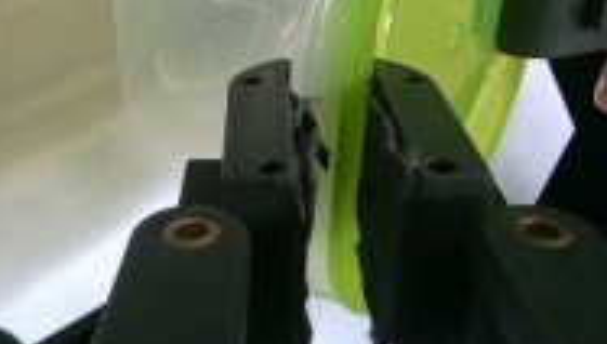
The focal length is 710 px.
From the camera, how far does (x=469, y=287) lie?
0.081 meters

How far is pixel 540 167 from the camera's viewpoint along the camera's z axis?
1.482 ft

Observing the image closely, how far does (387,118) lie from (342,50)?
15 millimetres

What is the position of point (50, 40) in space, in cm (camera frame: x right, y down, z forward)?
(-7.3, -3.8, 19.7)

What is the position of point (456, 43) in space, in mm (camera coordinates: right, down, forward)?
(38, -32, 175)

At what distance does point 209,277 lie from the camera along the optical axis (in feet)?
0.210

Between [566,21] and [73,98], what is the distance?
0.438ft

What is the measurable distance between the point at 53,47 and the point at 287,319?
0.145m

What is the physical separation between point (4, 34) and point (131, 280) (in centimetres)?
14.7

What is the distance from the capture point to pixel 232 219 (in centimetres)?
7.3

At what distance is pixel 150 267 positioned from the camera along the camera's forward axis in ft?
0.213

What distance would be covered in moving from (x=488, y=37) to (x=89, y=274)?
12.3 cm

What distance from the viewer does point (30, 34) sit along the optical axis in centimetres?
19.2

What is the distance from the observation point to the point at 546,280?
0.216ft

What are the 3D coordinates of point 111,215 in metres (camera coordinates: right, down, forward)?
(-0.055, 0.012, 0.202)

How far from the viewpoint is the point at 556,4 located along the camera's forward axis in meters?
0.165

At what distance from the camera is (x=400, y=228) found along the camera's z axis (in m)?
0.081
